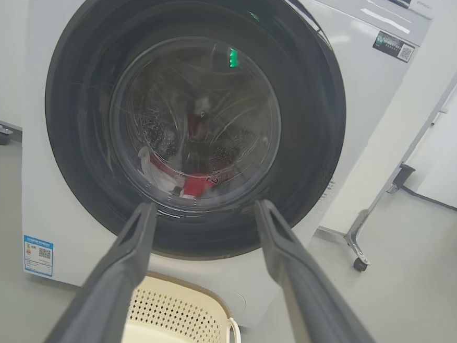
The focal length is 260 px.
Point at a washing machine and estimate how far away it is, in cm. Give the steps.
Location: (213, 83)
Edge pixels: (23, 148), (359, 153)
Apparent size = √((359 - 23)² + (153 - 148)²) = 336 px
Actual size ≈ 59.9 cm
Distance = focal length · actual size / apparent size = 260 · 59.9 / 336 = 46.4 cm
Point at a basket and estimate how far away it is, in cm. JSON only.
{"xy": [181, 323], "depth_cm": 57.9}
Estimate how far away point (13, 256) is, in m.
0.64
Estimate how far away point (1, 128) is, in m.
1.09
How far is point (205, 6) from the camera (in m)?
0.35
